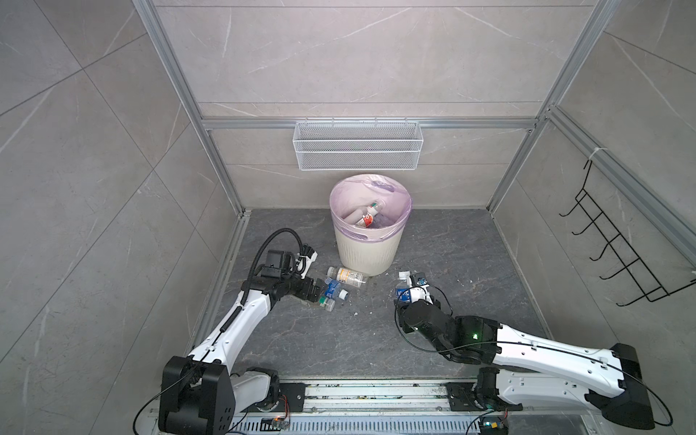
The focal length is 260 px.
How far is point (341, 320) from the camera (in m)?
0.896
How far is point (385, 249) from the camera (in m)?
0.875
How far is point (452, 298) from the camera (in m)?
0.949
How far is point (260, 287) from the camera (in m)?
0.587
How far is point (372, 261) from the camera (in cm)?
91.6
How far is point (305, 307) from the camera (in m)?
0.917
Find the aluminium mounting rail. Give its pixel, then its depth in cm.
(414, 396), 76.5 cm
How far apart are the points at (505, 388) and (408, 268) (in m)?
0.492
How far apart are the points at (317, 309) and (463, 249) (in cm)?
63.5
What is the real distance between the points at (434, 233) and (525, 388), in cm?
65.2
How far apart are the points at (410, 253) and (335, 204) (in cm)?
38.2
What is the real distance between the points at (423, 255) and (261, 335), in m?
0.667
